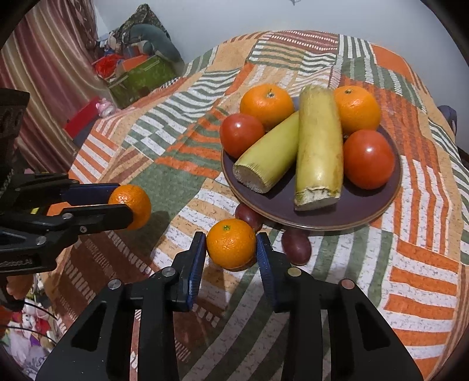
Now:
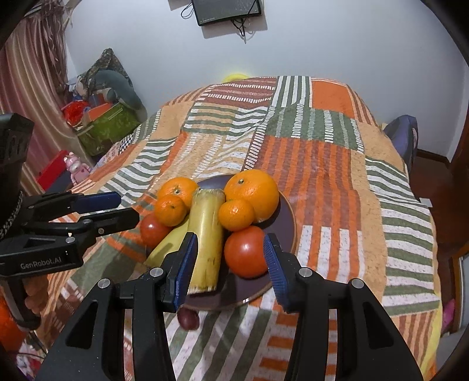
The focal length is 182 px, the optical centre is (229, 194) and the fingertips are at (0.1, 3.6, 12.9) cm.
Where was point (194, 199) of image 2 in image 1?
[308, 92]
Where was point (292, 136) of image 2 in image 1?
[366, 81]
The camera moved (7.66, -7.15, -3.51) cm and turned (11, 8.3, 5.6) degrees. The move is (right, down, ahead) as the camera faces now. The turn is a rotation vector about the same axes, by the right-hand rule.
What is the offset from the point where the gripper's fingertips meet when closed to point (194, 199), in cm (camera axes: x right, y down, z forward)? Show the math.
In image 1: (308, 92)
Lens distortion: too large to triangulate
Depth by eye ≈ 18.8 cm
Right of the camera = (x − centre x) × depth / focal length = (194 − 229) × 18.8 / 182 = -3.6 cm
Down from the camera = (y − centre y) × depth / focal length = (199 − 194) × 18.8 / 182 = 0.5 cm
From the fingertips = (right, down, depth) − fingertips = (-3.6, 0.5, 18.8) − (0.1, 3.6, 12.9) = (-3.7, -3.1, 5.9) cm
Would closing now pinch that exact spot? no
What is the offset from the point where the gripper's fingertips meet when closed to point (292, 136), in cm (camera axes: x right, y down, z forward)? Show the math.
In image 1: (366, 81)
Lens distortion: too large to triangulate
Depth by eye ≈ 31.0 cm
Right of the camera ≈ 11.7 cm
Down from the camera ≈ -10.7 cm
From the fingertips = (right, down, depth) − fingertips = (11.7, -10.7, 31.0) − (0.1, 3.6, 12.9) = (11.6, -14.3, 18.1) cm
Would closing now pinch that exact spot? no
